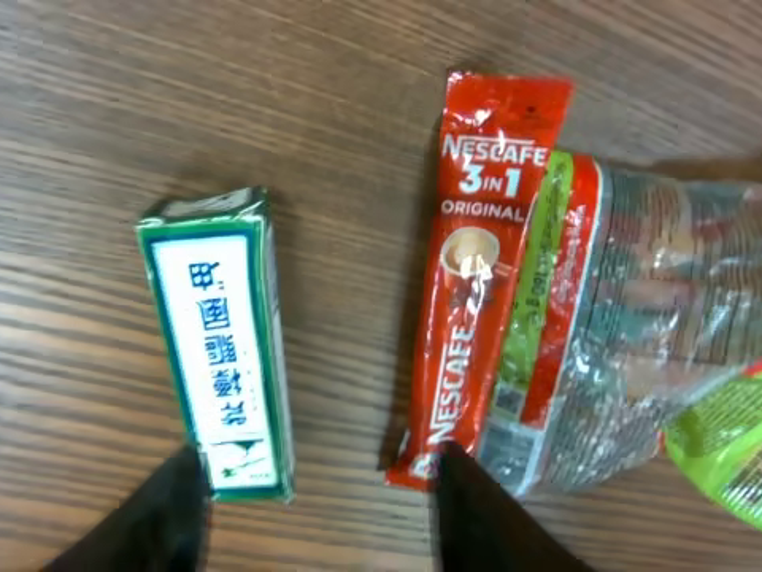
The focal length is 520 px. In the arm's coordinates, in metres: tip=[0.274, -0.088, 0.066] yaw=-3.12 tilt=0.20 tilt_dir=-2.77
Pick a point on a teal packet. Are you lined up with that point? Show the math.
Teal packet: at (229, 421)
Spot straight below the gripper: (274, 298)
Gap right in the picture ≈ -0.016 m
Gap up in the picture ≈ -0.021 m
Picture right, in the arm's axes = (cos(yaw), sin(yaw)) = (cos(-3.12), sin(-3.12)) = (-1.000, -0.022)
Picture up, in the arm's axes = (-sin(yaw), cos(yaw)) = (0.022, -1.000)
Move = gap right × picture right + gap up × picture up = -0.016 × (-1.000, -0.022) + (-0.021) × (0.022, -1.000) = (0.016, 0.021) m
Goal = tip + move = (0.274, -0.088) + (0.016, 0.021) = (0.290, -0.067) m
Length of the move = √(0.016² + 0.021²) = 0.026 m
Lined up (within 0.02 m)? 0.026 ≥ 0.02, so no
